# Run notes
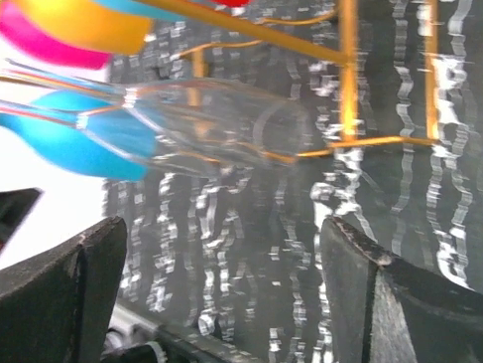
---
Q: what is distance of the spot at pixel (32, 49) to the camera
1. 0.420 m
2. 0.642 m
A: 1
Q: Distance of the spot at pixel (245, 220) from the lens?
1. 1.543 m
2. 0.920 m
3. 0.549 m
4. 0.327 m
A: 3
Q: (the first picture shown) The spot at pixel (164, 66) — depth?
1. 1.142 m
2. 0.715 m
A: 2
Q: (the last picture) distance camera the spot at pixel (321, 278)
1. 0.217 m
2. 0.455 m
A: 2
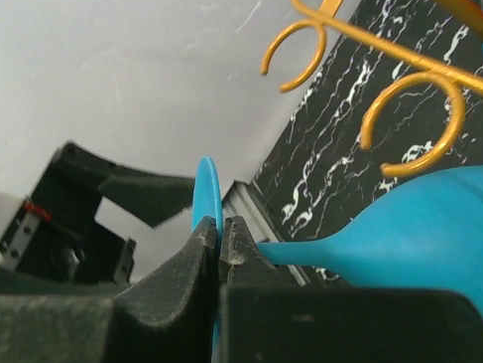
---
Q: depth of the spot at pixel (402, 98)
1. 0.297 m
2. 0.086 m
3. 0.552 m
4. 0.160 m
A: 3
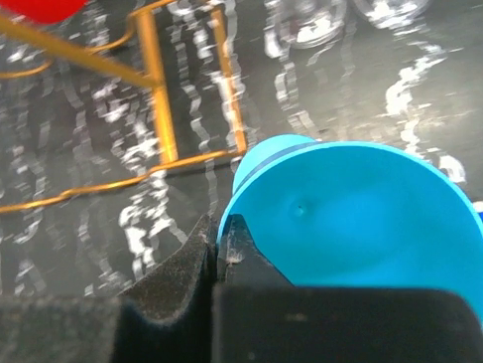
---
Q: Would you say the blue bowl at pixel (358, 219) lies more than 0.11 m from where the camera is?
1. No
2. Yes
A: 2
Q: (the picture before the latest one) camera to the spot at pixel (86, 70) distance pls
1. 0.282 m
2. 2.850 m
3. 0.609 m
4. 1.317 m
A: 3
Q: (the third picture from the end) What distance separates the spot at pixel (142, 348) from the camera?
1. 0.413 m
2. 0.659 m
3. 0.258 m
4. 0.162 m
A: 2
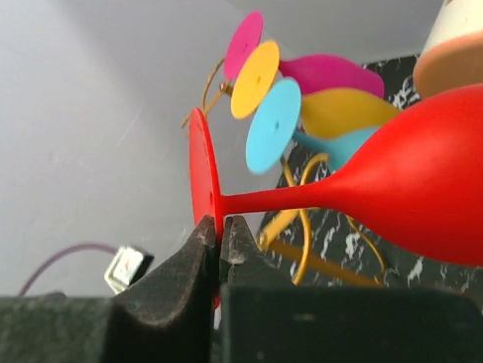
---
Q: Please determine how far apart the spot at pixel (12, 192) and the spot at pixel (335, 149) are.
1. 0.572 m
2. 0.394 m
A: 1
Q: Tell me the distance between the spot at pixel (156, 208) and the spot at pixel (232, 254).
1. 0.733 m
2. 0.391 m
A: 1
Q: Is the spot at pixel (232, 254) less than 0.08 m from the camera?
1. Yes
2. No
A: 2
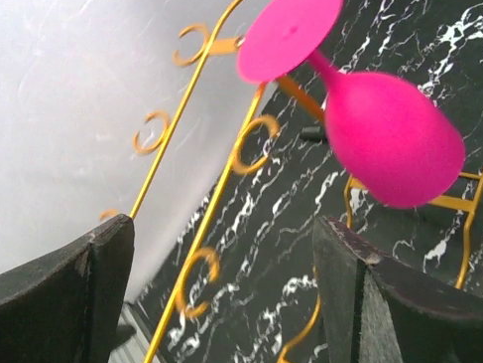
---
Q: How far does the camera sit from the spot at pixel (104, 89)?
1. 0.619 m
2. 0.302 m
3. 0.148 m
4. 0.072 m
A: 1
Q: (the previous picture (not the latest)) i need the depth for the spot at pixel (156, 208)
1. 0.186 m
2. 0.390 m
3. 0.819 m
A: 3
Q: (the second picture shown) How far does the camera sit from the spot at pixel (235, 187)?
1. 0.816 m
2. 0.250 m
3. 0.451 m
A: 1
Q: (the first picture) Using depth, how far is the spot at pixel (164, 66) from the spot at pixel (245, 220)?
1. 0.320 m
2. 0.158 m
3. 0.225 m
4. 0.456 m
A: 1
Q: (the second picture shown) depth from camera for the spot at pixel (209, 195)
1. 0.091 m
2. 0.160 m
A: 2
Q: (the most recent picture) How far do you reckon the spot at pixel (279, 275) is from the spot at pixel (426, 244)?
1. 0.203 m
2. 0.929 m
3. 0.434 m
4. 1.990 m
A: 1
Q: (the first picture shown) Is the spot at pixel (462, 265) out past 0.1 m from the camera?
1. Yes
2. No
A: 1
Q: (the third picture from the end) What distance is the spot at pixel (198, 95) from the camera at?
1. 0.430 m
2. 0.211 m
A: 1
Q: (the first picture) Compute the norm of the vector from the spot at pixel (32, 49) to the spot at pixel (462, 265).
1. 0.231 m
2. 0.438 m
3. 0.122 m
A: 2
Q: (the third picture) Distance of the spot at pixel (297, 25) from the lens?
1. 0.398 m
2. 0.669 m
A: 1
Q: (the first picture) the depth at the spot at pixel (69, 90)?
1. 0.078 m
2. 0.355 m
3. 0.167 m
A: 2
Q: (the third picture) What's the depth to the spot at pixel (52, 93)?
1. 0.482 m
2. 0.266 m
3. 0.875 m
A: 1
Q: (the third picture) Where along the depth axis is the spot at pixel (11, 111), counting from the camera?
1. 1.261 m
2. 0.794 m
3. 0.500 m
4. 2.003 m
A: 3
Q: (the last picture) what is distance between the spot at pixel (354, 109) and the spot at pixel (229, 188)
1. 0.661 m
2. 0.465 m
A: 2
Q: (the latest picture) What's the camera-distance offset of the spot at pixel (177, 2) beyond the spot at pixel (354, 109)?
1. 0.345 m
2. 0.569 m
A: 1
